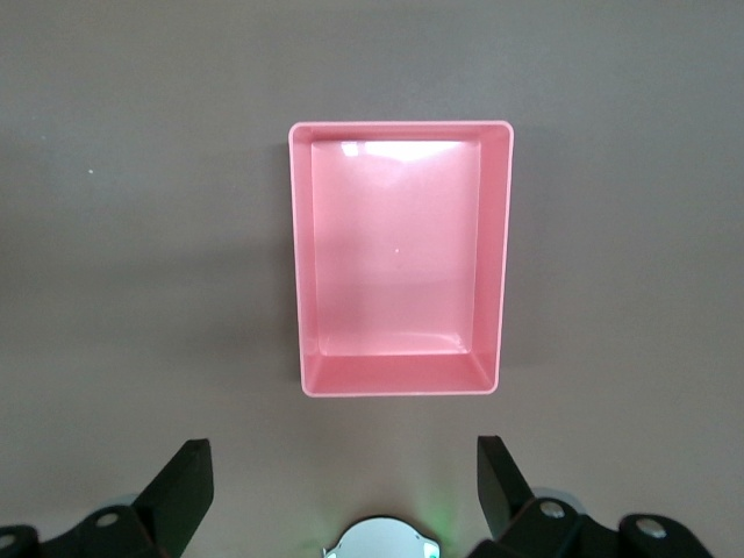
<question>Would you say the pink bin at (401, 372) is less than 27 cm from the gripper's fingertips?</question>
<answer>No.</answer>
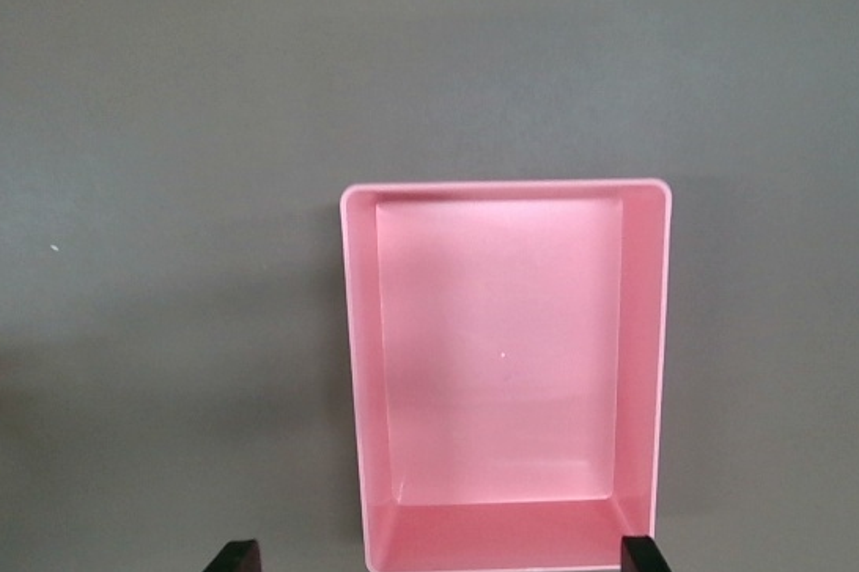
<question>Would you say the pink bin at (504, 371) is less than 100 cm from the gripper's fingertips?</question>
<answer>Yes.</answer>
